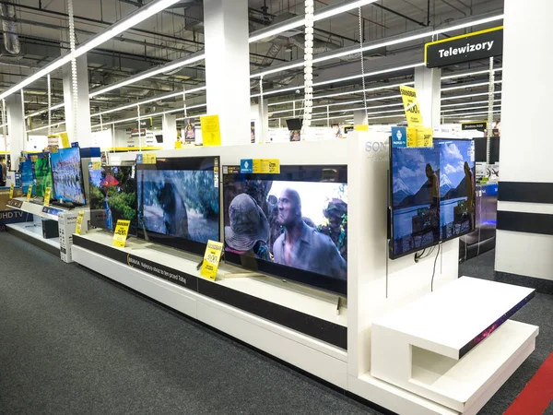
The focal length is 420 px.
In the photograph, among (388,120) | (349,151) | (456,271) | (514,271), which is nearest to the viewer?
(349,151)

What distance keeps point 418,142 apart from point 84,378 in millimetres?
2430

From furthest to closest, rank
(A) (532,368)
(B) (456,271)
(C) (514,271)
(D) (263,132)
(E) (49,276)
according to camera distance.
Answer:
(D) (263,132) > (E) (49,276) > (C) (514,271) > (B) (456,271) > (A) (532,368)

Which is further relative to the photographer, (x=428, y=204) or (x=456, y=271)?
(x=456, y=271)

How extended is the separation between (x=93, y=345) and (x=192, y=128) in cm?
314

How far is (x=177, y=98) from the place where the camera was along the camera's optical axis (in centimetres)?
1767

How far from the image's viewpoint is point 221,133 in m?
5.77

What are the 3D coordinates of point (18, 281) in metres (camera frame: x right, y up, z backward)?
(-2.95, -0.85, -4.79)

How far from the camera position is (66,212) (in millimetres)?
5484

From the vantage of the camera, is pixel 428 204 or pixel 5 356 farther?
pixel 5 356

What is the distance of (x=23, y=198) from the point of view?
7.80m

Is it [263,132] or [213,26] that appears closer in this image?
[213,26]

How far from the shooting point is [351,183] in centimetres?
218

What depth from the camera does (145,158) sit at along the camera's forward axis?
411cm

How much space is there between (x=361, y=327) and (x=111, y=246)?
3184 mm

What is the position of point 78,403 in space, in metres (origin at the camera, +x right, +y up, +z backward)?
(-1.09, -1.08, -2.31)

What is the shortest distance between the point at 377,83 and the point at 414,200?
41.8ft

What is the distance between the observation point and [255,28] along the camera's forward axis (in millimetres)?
8820

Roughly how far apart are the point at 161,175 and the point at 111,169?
1.13 metres

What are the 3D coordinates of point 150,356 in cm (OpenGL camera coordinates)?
(-86, -101, -285)

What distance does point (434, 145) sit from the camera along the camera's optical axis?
8.18 feet

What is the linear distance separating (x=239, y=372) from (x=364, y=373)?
80 centimetres

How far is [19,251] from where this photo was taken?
647 centimetres
